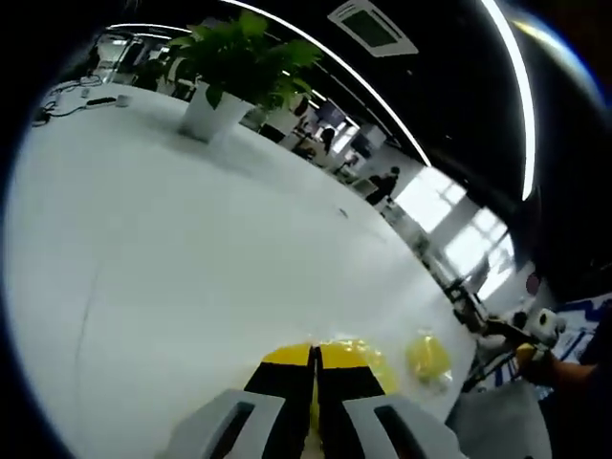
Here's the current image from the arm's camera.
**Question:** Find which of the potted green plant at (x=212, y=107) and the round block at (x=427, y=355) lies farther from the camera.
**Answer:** the potted green plant

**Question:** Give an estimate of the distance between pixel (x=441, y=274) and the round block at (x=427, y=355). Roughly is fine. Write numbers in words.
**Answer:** two hundred twenty-four centimetres

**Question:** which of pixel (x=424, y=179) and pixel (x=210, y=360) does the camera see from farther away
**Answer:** pixel (x=424, y=179)

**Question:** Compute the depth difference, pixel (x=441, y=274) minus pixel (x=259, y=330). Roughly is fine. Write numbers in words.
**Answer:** one hundred eighty-nine centimetres

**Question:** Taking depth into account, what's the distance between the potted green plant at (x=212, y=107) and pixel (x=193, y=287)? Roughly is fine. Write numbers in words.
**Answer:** thirty-six centimetres

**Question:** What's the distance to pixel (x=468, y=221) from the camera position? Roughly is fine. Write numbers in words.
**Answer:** three hundred ninety-three centimetres

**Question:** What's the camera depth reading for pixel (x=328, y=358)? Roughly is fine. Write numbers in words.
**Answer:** nine centimetres

